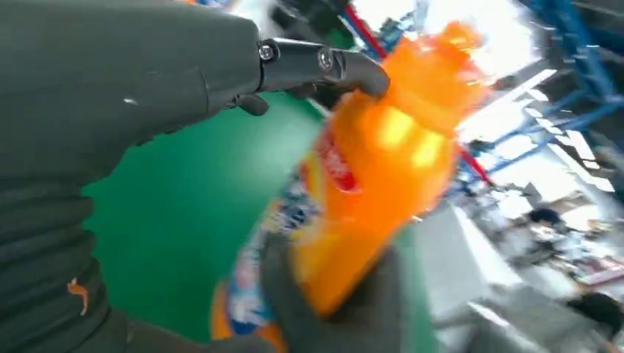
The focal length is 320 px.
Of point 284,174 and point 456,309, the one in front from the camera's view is point 284,174.
